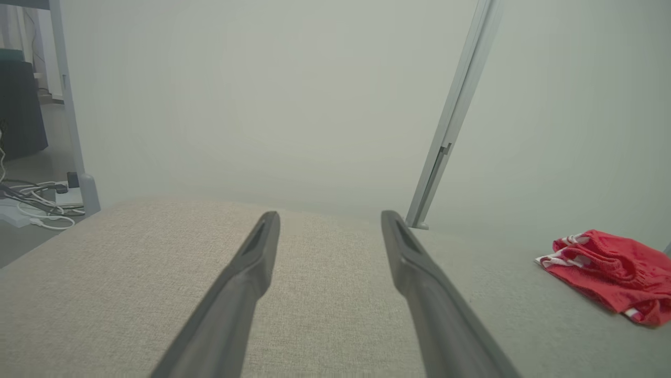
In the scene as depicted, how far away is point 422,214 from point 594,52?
0.62 m

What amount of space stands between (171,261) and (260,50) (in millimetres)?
497

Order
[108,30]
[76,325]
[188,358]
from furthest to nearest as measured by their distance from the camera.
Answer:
[108,30] → [76,325] → [188,358]

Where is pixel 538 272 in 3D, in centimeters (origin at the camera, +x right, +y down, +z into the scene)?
(33.9, 14.8, 42.1)

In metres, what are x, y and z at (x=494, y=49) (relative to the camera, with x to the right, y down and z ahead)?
(0.401, -0.337, 0.636)

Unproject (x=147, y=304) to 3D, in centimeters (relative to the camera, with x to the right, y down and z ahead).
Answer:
(-17.9, 11.6, 24.3)

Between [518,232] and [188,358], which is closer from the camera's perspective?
[188,358]

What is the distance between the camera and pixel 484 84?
668 millimetres

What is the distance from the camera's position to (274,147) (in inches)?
27.18

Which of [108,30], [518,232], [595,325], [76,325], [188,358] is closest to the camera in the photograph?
[188,358]

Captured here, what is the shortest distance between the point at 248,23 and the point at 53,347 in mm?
621

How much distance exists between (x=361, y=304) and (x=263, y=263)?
237mm

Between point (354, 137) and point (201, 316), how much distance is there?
0.66m

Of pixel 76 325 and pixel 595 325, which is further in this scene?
pixel 595 325

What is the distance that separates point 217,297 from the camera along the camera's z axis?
2.60 inches

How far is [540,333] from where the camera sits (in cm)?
28.8

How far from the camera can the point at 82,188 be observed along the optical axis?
27.34 inches

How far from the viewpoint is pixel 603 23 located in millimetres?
600

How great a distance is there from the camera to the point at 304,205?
0.76 meters

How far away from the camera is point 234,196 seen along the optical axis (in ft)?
2.41

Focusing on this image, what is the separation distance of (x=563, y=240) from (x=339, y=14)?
0.65 m

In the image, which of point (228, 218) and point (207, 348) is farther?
point (228, 218)

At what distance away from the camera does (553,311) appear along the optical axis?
12.85 inches
